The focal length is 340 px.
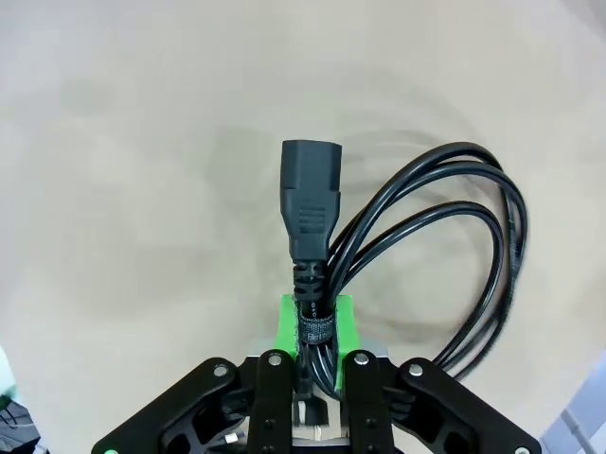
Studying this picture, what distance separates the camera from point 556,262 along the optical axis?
0.20 m

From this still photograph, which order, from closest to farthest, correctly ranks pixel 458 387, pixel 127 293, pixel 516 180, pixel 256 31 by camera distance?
pixel 458 387
pixel 256 31
pixel 516 180
pixel 127 293

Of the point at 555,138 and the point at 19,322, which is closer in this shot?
the point at 555,138

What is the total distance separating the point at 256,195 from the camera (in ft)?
0.59

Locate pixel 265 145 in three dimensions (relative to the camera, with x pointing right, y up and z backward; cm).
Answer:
(-2.0, 4.6, -17.0)

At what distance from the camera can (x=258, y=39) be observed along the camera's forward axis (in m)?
0.15

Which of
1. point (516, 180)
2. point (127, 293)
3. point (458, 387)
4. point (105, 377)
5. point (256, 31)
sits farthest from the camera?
point (105, 377)

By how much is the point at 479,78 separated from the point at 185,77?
0.517ft

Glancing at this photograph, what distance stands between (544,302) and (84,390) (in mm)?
386

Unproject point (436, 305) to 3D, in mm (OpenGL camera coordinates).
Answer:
(85, -45, -207)

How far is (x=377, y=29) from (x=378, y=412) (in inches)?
6.57

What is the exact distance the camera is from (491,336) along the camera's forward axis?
21.4 centimetres

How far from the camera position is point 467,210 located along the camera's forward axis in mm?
171

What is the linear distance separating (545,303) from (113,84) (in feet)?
1.06

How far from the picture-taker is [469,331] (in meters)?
0.21

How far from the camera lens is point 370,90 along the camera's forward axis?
0.16 metres

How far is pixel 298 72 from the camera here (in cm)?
15.7

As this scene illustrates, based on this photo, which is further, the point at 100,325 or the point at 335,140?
the point at 100,325

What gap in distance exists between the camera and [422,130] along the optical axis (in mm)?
168

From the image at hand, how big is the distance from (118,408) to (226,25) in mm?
301

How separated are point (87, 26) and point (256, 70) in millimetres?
107

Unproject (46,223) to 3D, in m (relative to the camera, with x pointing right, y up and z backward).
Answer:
(-0.170, 0.008, -0.181)

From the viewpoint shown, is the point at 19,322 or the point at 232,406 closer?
the point at 232,406
